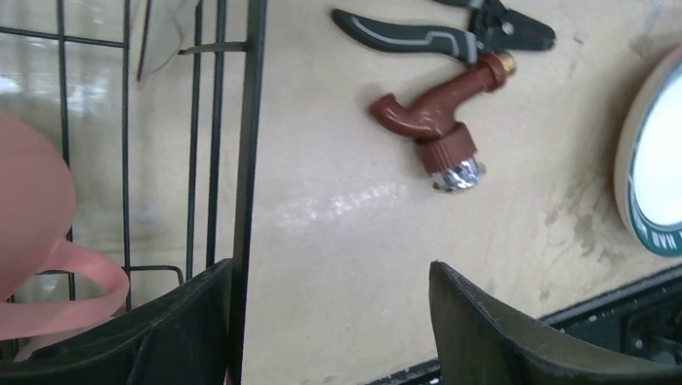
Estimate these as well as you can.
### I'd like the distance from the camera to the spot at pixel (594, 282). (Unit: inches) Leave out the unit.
16.6

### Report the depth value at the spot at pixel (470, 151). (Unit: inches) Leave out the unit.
10.9

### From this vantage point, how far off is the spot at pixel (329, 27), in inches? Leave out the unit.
10.2

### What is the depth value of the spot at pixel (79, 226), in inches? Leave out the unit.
9.4

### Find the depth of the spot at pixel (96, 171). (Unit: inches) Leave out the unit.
9.2

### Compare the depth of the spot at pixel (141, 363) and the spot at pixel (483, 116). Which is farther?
spot at pixel (483, 116)

